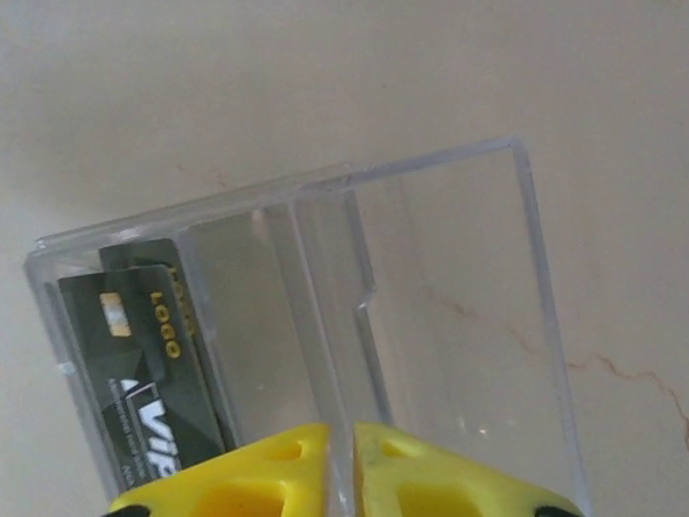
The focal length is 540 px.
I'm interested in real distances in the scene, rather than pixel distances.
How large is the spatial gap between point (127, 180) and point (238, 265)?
0.039 metres

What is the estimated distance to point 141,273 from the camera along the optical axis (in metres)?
0.116

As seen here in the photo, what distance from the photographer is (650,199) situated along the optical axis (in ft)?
0.565

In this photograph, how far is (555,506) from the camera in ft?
0.210

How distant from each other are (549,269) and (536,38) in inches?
2.76

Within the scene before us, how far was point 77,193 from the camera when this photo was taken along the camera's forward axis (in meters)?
0.146

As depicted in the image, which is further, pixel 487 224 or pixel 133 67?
pixel 487 224

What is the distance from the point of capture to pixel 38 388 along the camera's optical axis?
0.499 feet

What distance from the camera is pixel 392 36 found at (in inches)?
6.02

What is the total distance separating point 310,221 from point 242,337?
0.131ft

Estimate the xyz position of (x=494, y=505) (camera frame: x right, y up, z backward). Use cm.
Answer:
(1.8, -3.0, -6.4)

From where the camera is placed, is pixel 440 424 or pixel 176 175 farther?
pixel 440 424

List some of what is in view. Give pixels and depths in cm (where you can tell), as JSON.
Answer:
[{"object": "clear plastic box", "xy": [448, 299]}, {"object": "dark card", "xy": [141, 367], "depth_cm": 12.4}]

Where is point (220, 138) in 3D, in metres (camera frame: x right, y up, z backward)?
(-0.035, 0.034, -0.150)

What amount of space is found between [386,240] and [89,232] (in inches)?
3.34

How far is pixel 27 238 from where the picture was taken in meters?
0.146

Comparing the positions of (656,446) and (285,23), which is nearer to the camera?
(285,23)

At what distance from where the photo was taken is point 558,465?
18.1cm
